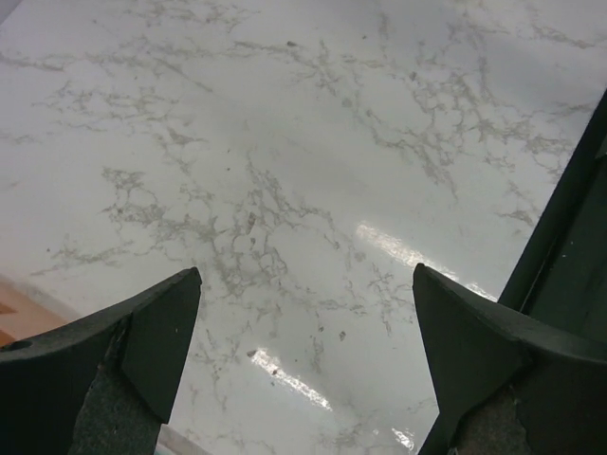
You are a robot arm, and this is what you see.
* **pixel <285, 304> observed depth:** 0.427 m
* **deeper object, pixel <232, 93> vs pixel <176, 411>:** Pixel <232, 93>
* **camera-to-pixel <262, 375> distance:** 0.413 m
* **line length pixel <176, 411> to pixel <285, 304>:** 0.164 m
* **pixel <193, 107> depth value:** 0.458 m
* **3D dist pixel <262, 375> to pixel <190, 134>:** 0.297 m
